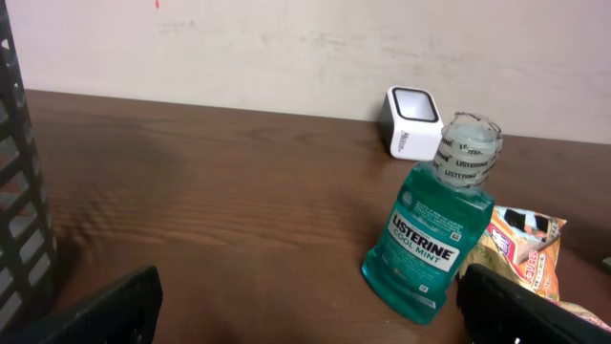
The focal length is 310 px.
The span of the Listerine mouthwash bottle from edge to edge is 6.4 cm.
